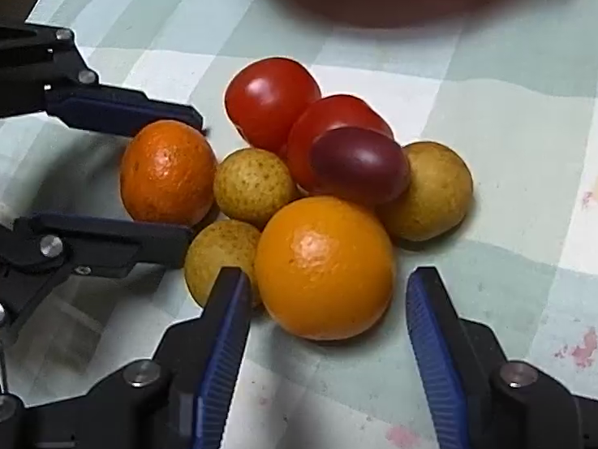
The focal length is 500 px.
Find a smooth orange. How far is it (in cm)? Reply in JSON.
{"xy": [325, 265], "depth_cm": 11.2}
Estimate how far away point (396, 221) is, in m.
0.125
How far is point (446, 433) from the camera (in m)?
0.075
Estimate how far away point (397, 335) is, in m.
0.126
